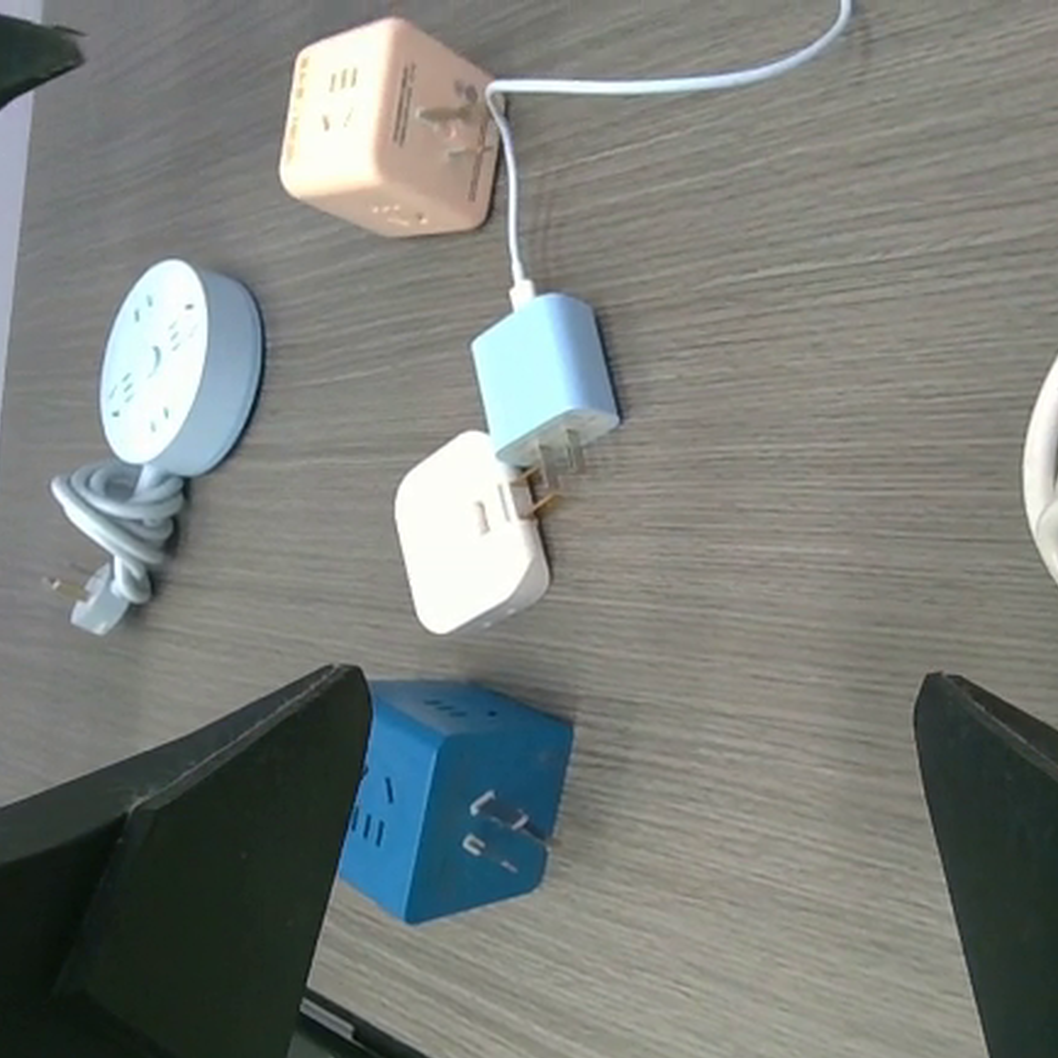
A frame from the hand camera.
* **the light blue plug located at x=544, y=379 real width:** 0.043 meters
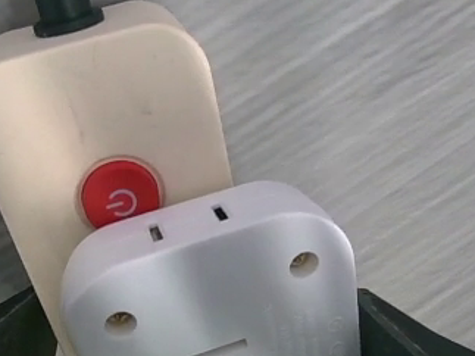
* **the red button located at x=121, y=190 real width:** 0.015 meters
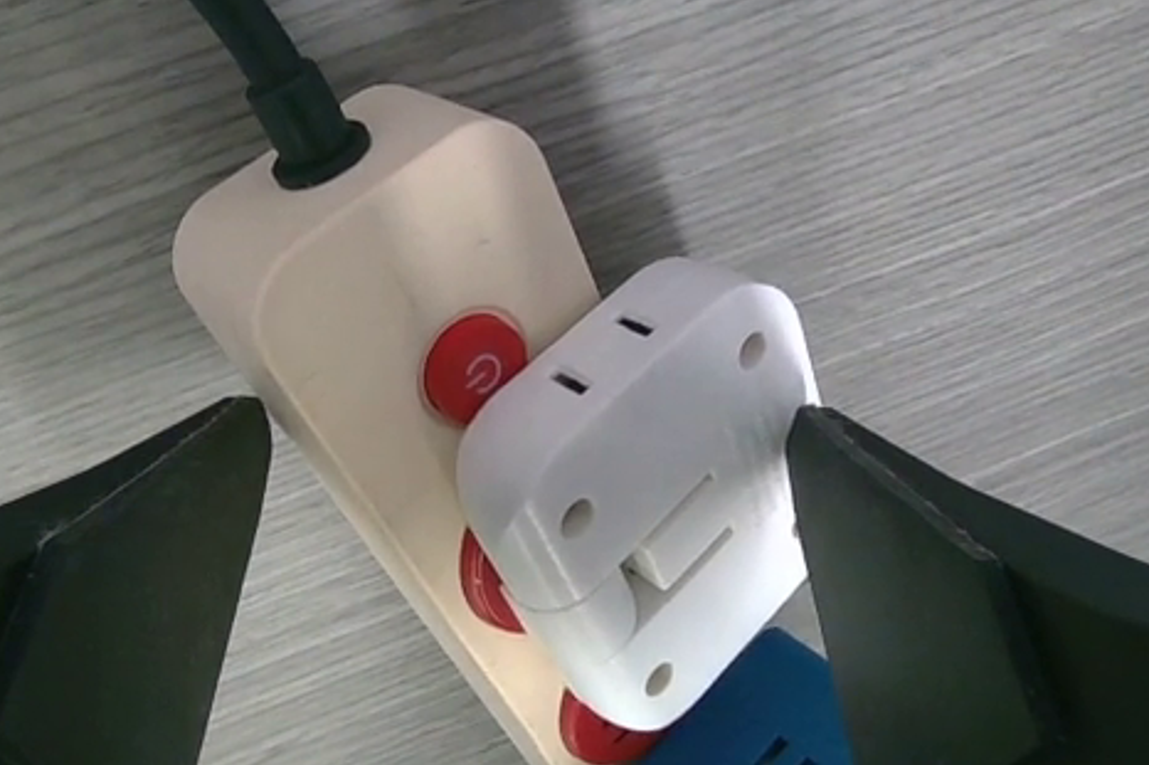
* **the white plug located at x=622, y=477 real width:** 0.057 meters
